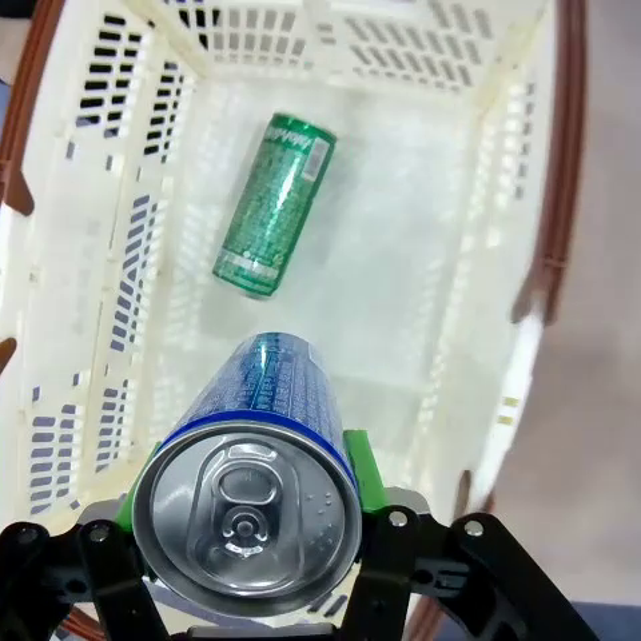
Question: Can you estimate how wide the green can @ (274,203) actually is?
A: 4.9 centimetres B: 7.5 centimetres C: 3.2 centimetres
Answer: A: 4.9 centimetres

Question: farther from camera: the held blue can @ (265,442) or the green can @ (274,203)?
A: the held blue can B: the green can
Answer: B: the green can

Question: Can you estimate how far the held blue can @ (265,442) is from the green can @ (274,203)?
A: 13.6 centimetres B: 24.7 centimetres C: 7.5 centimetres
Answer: B: 24.7 centimetres

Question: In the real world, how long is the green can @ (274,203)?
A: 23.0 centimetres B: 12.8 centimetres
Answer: B: 12.8 centimetres

